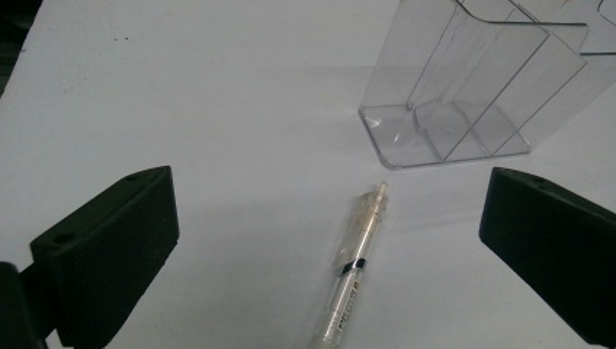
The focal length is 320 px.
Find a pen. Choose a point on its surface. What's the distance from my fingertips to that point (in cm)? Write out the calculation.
Where the fingertips would meet: at (336, 192), depth: about 11.2 cm
Pen: at (368, 210), depth: about 18.1 cm
Forward = object depth - fingertip depth = 18.1 - 11.2 = 6.9 cm
Right of the fingertips: about 2.5 cm
Down from the fingertips: about 1.4 cm
Distance = sqrt(forward^2 + right^2 + down^2) = sqrt(6.9^2 + 2.5^2 + 1.4^2) = 7.5 cm
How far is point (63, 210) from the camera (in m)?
0.154
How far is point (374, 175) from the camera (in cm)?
20.1
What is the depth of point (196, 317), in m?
0.136
